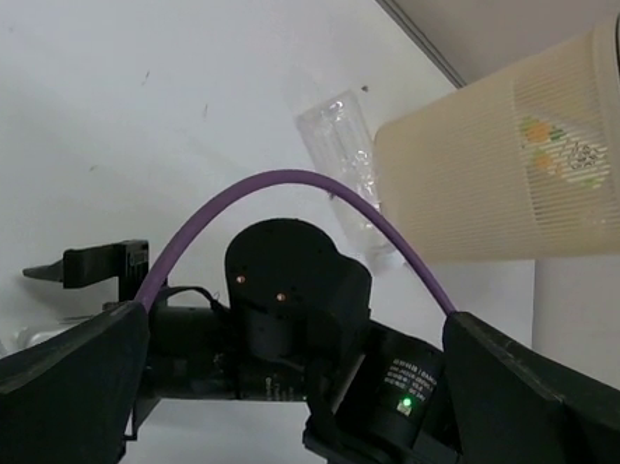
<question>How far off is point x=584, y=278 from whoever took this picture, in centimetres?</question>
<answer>Roughly 97.1 centimetres</answer>
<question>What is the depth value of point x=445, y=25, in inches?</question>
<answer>Roughly 33.6 inches</answer>
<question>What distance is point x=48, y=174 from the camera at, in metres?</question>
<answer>Roughly 0.419 metres</answer>
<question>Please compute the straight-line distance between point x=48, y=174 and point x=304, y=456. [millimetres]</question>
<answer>Roughly 359 millimetres</answer>
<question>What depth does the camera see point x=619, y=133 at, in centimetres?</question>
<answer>Roughly 49.1 centimetres</answer>
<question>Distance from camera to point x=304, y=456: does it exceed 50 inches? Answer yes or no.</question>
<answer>No</answer>
